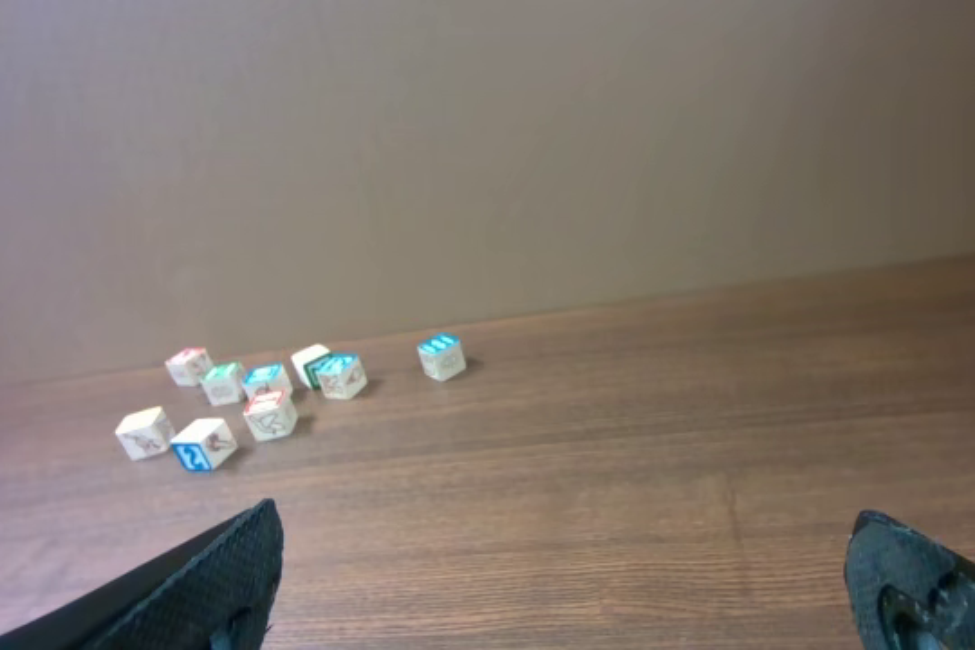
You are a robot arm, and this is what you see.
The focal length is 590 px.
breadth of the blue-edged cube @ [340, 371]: 4.0 centimeters.
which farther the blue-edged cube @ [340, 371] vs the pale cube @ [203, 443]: The blue-edged cube.
